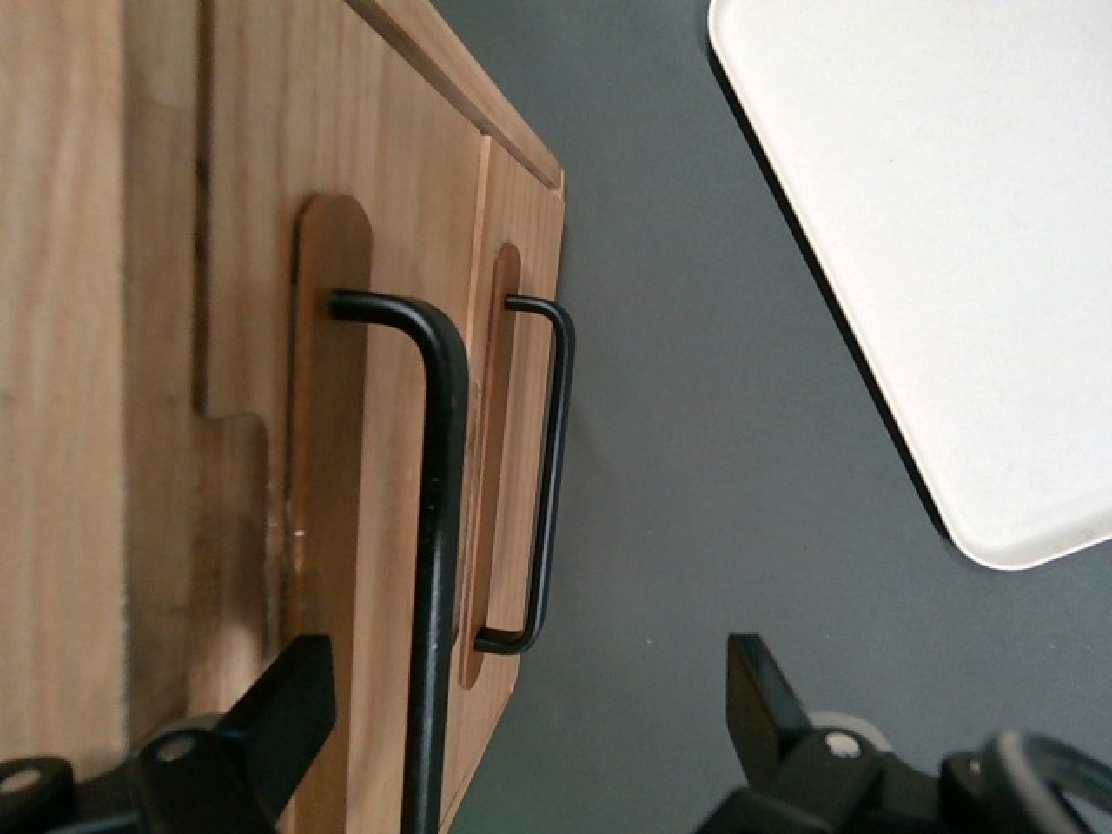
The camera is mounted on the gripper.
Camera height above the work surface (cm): 42.2
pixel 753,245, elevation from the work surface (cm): 0.0
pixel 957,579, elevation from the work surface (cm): 0.0
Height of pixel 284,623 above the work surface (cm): 29.2
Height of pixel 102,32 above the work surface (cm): 33.4
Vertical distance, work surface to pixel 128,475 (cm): 33.4
